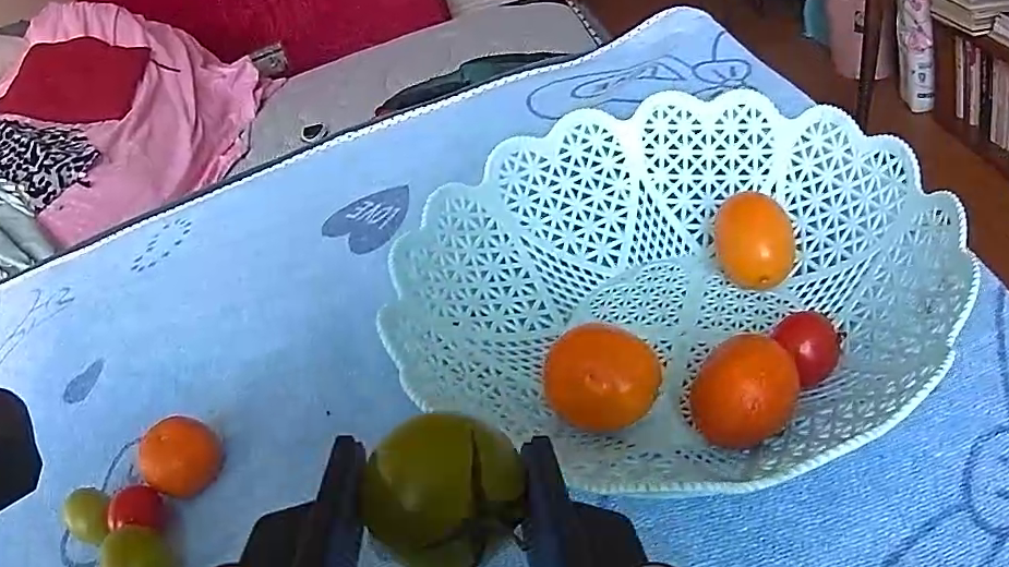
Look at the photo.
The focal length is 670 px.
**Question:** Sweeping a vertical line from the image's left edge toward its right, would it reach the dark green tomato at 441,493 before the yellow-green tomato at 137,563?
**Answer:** no

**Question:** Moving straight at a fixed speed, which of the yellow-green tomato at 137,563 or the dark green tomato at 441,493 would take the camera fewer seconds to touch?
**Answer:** the dark green tomato

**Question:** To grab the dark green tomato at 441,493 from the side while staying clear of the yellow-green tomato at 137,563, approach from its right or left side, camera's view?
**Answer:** right

